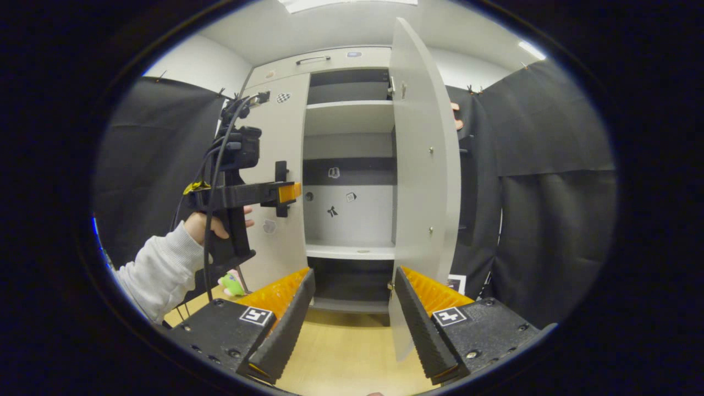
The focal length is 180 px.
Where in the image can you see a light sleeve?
[157,269]

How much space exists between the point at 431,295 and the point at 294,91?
1.286ft

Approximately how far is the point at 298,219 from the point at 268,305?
223mm

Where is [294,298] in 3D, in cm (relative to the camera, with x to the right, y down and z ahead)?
(-3.3, 5.8, 9.6)

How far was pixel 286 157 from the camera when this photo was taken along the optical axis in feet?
0.92

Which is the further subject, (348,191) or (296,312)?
(348,191)

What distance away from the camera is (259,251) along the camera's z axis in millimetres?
334

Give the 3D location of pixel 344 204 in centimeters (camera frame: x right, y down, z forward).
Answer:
(-1.3, -3.4, 50.0)

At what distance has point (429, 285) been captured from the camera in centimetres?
10.2

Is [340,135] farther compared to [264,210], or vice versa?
[340,135]

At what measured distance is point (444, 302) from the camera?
7.9 cm

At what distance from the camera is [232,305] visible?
66mm

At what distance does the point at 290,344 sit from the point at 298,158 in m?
0.28

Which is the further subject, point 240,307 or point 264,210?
point 264,210

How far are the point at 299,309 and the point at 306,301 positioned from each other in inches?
0.77

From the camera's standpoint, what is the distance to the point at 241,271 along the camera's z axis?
36.1cm

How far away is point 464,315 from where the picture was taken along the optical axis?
57 millimetres

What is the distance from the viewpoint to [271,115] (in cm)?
27.6
